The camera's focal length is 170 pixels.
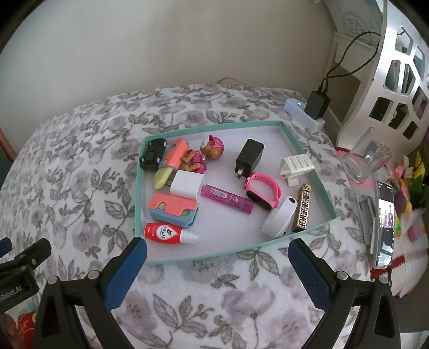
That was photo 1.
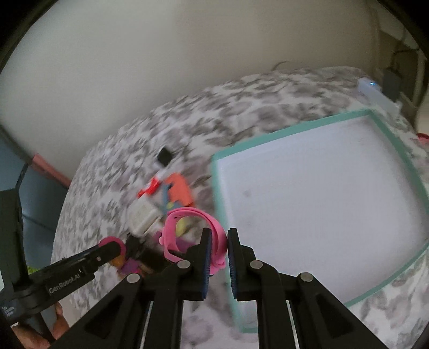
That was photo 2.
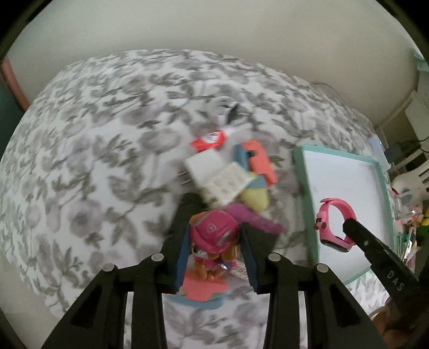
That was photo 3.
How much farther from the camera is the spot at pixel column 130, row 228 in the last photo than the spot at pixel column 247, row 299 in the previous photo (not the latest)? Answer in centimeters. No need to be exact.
12 centimetres
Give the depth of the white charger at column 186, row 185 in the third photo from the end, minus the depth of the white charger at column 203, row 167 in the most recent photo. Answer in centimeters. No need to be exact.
4 centimetres
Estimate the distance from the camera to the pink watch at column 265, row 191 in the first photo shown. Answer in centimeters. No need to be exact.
27 centimetres
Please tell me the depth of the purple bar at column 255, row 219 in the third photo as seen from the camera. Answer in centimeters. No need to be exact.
20 centimetres
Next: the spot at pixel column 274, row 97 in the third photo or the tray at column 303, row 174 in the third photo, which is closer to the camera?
the tray at column 303, row 174 in the third photo
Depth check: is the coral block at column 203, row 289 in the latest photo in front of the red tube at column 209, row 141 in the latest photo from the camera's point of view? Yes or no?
yes
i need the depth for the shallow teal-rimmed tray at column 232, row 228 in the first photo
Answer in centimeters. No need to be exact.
23 centimetres
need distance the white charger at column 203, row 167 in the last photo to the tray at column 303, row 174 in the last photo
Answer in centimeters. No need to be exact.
15 centimetres
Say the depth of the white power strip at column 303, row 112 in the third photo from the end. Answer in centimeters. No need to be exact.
37 centimetres
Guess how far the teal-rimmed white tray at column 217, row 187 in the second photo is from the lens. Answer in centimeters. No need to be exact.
21 centimetres
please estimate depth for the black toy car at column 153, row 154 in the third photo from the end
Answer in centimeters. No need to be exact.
28 centimetres
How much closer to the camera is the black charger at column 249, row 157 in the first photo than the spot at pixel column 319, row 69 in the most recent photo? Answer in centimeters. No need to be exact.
7 centimetres
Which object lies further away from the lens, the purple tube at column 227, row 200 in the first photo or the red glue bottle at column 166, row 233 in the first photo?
the purple tube
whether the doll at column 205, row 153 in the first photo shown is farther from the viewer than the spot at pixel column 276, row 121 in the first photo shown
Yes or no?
no
